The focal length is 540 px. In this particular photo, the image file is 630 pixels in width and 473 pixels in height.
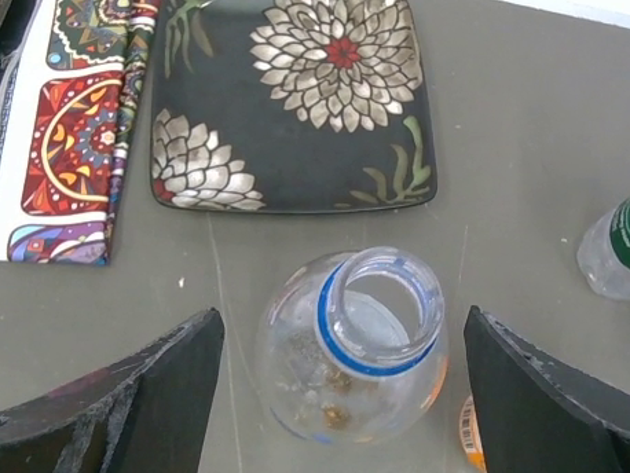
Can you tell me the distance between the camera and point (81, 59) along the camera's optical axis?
1.330 feet

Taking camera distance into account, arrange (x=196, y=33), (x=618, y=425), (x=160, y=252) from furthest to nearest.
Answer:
(x=196, y=33) > (x=160, y=252) > (x=618, y=425)

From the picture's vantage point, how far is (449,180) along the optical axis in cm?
40.3

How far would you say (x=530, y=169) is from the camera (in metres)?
0.414

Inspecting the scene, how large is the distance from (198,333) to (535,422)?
0.076 meters

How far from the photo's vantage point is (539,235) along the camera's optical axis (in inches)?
15.46

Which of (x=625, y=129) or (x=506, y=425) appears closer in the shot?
(x=506, y=425)

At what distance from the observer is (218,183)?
14.61 inches

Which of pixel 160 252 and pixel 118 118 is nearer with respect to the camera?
pixel 160 252

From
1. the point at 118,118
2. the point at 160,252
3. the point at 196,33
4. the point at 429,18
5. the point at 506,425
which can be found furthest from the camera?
the point at 429,18

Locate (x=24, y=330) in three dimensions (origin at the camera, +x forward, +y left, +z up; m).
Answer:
(0.339, 0.176, -0.058)

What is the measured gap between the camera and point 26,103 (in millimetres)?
393

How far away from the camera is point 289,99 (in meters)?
0.406

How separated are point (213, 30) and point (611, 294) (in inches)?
13.88

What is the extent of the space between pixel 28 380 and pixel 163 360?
0.885 feet

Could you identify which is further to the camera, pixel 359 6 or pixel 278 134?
pixel 359 6

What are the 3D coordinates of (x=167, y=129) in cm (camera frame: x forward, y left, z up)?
(37.8, 10.0, 7.2)

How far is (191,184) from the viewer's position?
365 mm

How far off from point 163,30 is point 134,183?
125 millimetres

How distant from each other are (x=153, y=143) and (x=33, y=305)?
126mm

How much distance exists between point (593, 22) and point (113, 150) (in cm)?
42.8

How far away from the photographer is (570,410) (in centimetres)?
7.9

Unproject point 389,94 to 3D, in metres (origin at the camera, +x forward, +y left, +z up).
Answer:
(0.411, -0.058, 0.108)
